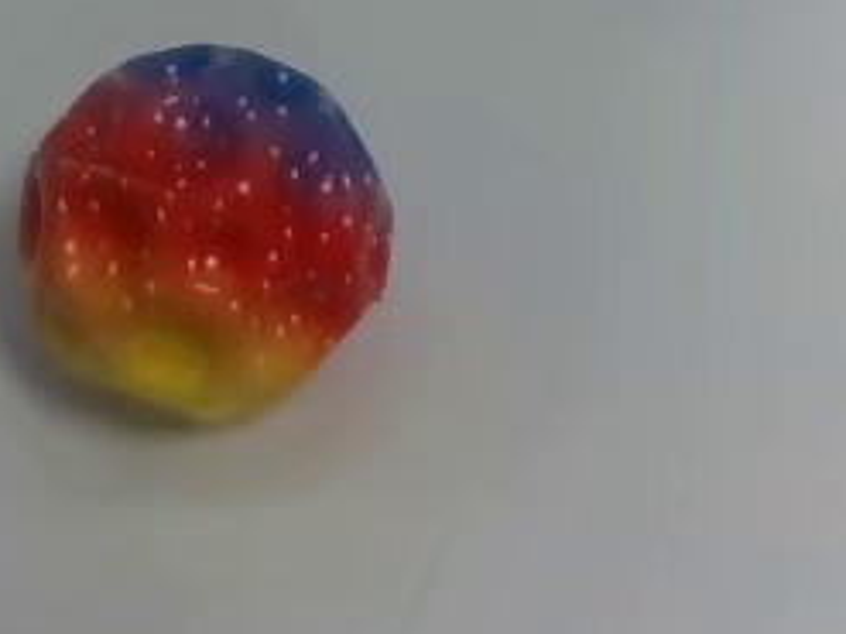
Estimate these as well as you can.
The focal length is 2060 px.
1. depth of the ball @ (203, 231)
about 35.8 cm
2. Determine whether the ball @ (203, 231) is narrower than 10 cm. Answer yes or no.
yes
